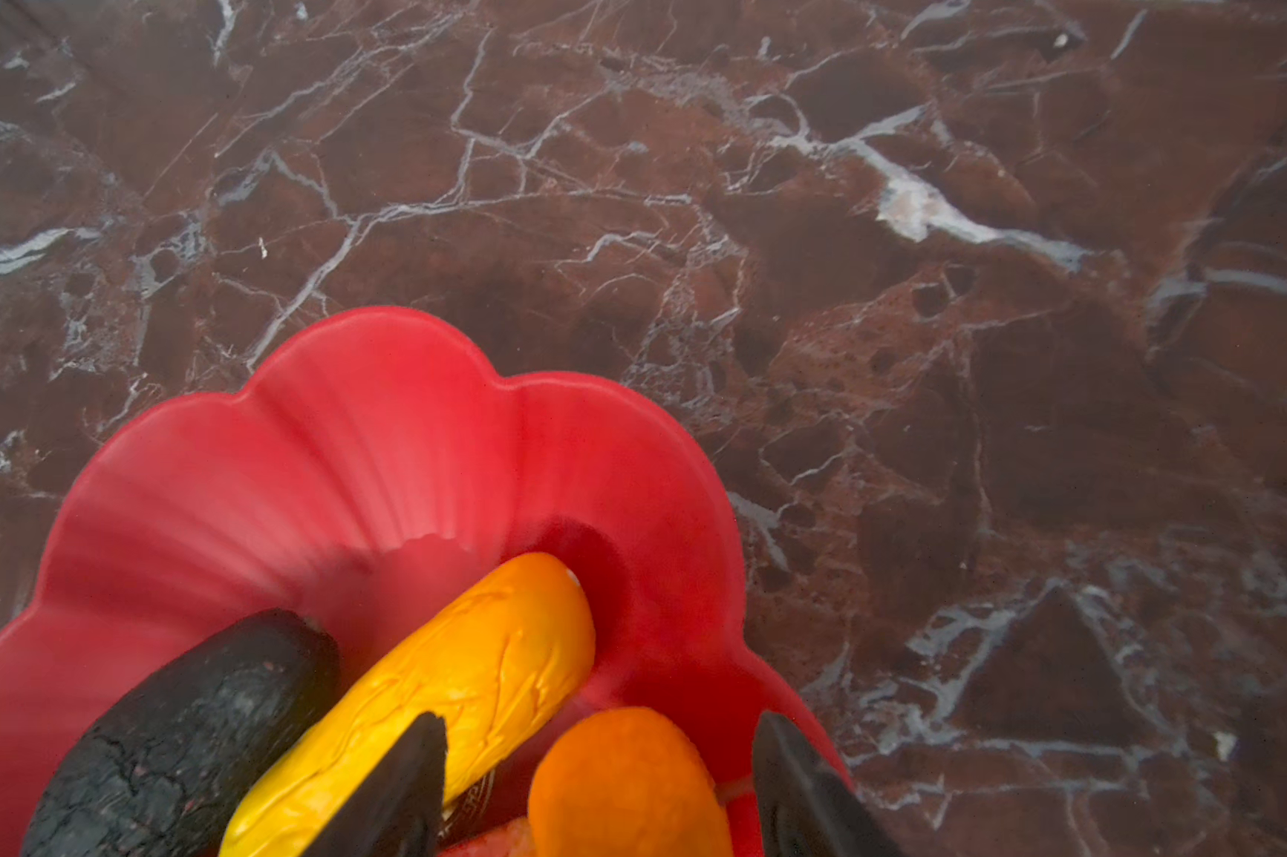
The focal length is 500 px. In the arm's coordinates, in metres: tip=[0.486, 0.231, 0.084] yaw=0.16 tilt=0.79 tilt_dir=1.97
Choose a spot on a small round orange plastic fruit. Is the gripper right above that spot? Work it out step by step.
Small round orange plastic fruit: at (624, 795)
Spot straight below the gripper: (613, 710)
Error right in the picture ~ 0.004 m
Error up in the picture ~ -0.014 m
Picture right, in the arm's axes = (cos(yaw), sin(yaw)) = (cos(0.16), sin(0.16)) = (0.987, 0.159)
Picture up, in the arm's axes = (-sin(yaw), cos(yaw)) = (-0.159, 0.987)
Move = error right * picture right + error up * picture up = 0.004 * (0.987, 0.159) + (-0.014) * (-0.159, 0.987) = (0.006, -0.013) m
New position = tip + move = (0.486, 0.231) + (0.006, -0.013) = (0.492, 0.218) m
Distance to move = sqrt(0.006**2 + (-0.013)**2) = 0.014 m
Lined up (within 0.02 m)? 0.014 < 0.02, so yes
